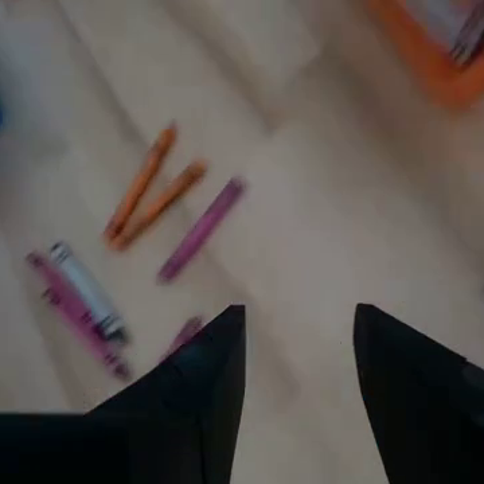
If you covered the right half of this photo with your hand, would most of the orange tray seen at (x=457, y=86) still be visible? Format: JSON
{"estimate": "no"}

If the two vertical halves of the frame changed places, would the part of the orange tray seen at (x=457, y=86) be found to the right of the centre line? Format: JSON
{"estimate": "no"}

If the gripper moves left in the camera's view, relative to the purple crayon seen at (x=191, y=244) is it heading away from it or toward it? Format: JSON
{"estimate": "toward it"}

